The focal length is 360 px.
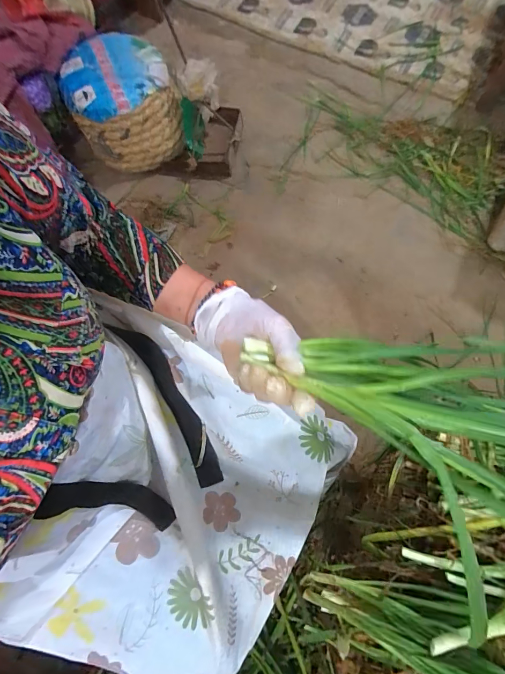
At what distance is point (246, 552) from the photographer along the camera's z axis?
18.94 inches

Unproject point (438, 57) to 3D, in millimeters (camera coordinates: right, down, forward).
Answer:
(699, -1049, 1348)

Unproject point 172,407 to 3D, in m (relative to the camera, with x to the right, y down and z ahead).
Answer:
(-0.105, 0.091, 0.469)

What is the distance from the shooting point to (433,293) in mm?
1003

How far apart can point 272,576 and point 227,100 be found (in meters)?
1.418

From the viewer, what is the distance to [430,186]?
1.147m

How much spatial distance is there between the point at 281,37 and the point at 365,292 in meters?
1.162

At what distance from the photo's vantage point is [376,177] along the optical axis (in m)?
1.178

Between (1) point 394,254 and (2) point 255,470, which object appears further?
(1) point 394,254

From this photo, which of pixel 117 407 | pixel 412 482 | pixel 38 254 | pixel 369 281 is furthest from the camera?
pixel 369 281

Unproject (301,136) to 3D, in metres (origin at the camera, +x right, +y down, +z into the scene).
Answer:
(0.177, -0.724, 1.296)

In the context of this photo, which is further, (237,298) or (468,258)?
(468,258)

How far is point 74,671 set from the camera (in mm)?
607

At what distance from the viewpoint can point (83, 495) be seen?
35.8cm

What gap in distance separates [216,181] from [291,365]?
1.045 m

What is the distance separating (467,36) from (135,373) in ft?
6.034

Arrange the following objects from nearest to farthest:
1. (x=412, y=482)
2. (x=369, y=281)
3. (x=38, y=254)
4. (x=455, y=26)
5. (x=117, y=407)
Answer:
(x=38, y=254), (x=117, y=407), (x=412, y=482), (x=369, y=281), (x=455, y=26)

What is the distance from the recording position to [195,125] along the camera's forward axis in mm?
1120

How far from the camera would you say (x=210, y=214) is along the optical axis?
1116 millimetres

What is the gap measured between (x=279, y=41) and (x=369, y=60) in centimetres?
37.1

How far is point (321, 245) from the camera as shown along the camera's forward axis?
1086 mm

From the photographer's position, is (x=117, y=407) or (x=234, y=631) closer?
(x=117, y=407)

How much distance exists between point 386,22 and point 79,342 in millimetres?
1851
